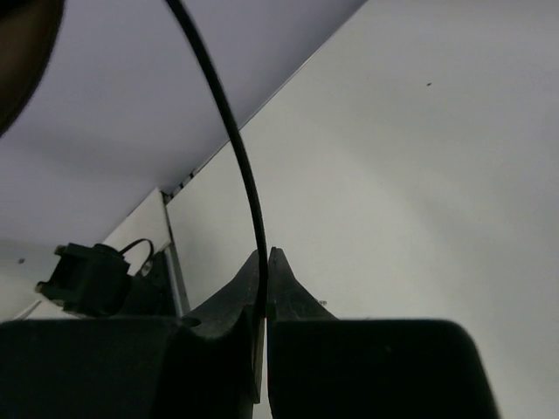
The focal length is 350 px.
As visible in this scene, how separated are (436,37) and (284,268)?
440mm

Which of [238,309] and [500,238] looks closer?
[238,309]

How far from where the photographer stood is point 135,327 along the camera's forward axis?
0.033 m

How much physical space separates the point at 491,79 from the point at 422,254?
20.1 centimetres

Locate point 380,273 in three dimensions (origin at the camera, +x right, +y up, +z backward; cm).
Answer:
(9.1, -5.7, -31.7)

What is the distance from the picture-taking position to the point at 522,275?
247 mm

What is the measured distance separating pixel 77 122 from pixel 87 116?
0.022 metres

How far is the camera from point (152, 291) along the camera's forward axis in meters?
0.470

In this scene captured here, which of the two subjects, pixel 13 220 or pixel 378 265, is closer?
pixel 378 265

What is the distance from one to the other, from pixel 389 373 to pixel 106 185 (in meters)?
0.750

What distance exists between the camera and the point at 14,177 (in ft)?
2.031

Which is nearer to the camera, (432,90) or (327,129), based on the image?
(432,90)

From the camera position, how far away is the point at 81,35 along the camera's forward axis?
53.1cm

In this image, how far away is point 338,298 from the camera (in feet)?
1.080

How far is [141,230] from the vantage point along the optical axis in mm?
648

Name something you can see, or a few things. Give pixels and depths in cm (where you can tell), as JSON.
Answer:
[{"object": "small black block", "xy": [87, 278], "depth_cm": 39.2}, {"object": "cord", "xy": [236, 140]}]

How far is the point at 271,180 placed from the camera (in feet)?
1.606

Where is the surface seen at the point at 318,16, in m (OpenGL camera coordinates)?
(0.068, 0.359, -0.628)
